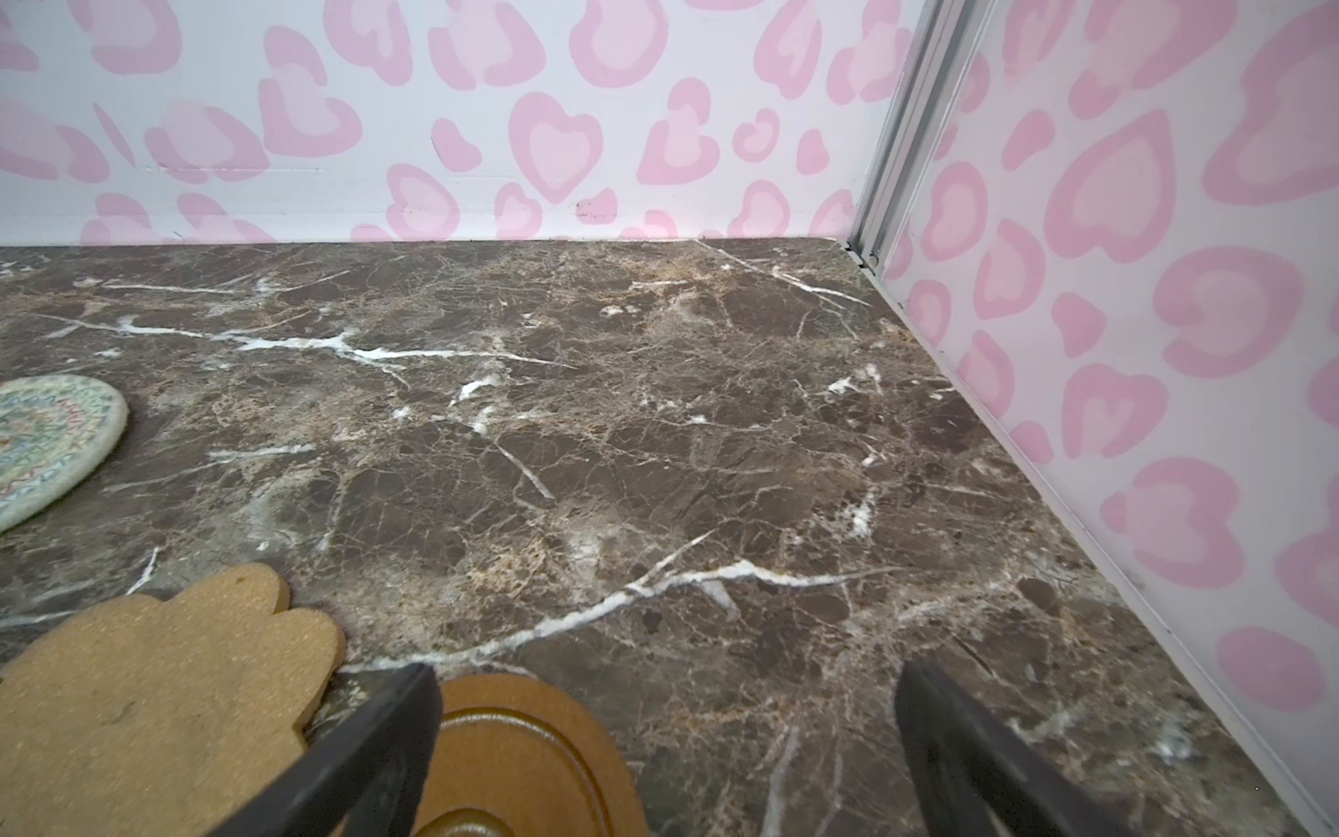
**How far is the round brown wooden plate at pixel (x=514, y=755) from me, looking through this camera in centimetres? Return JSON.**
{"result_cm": 14.8}

